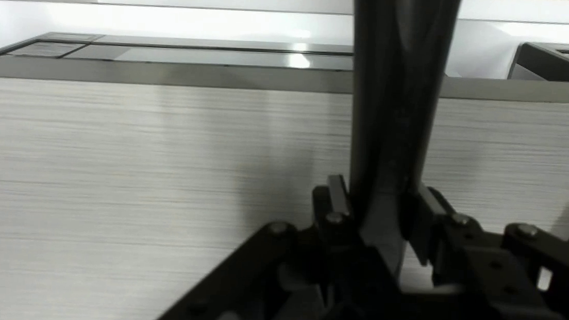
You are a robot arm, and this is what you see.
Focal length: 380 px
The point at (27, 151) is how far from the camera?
22.3 centimeters
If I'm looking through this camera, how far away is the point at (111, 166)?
22.5 centimeters
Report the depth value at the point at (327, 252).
10.6 centimeters
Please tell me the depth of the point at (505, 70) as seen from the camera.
57.9 centimeters
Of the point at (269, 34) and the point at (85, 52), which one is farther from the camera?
the point at (269, 34)
